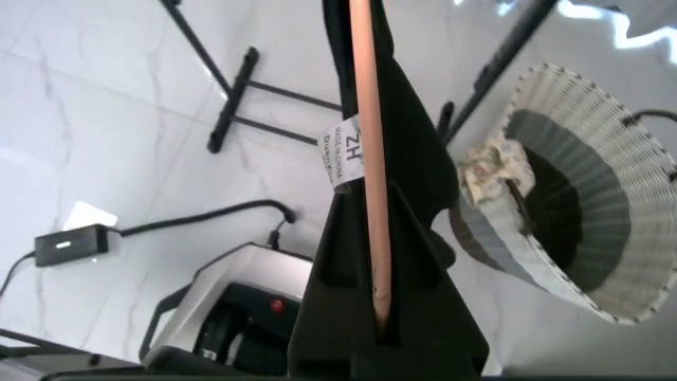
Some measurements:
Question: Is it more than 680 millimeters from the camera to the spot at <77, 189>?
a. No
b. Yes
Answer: b

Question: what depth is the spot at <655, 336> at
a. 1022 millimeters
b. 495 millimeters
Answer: a

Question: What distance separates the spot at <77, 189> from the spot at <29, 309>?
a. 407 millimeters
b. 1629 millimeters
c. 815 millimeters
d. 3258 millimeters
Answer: a

